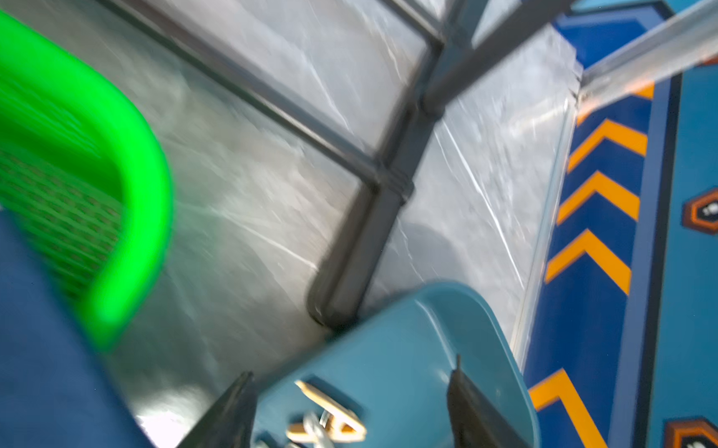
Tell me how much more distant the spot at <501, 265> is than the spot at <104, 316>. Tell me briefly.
Just about 20.1 cm.
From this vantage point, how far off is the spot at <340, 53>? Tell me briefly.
Looks like 27.0 cm.
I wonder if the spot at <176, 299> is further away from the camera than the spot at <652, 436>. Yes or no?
no
